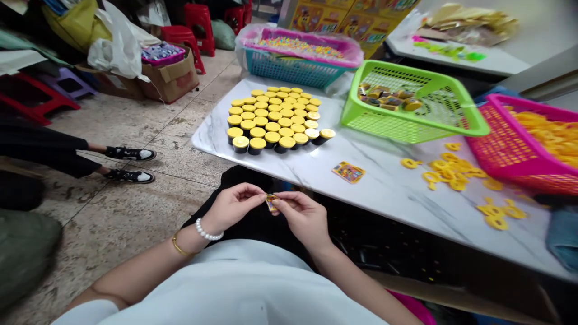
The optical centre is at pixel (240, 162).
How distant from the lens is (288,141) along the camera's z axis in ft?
0.913

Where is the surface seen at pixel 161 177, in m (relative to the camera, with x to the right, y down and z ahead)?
(-0.560, 0.142, 1.001)

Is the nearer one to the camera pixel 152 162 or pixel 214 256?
pixel 214 256

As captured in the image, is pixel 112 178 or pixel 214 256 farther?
pixel 112 178

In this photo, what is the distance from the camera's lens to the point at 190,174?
1.010 m

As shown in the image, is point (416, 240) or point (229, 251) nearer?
point (229, 251)

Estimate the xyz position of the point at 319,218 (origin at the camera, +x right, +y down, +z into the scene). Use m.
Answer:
(0.129, 0.121, 0.231)

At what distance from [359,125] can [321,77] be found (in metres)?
0.237

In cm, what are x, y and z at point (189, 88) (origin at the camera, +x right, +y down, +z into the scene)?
(-52.7, -101.5, 145.2)

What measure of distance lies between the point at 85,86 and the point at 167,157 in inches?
44.31

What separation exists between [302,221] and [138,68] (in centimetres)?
139.6

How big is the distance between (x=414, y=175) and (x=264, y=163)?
346mm

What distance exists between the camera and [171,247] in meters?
0.226

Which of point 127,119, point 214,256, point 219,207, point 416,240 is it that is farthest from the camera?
point 127,119

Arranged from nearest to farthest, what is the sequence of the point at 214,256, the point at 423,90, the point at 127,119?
the point at 214,256, the point at 423,90, the point at 127,119

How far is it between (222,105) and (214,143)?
0.160 metres

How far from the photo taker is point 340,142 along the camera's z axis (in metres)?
0.345

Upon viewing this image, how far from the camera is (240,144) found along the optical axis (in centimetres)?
26.4

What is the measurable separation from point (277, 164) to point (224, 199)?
0.469 feet

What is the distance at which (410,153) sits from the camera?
357 mm

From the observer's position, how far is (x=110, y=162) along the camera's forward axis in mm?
1025

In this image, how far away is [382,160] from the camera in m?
0.330

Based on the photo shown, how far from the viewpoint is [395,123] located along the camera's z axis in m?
0.309
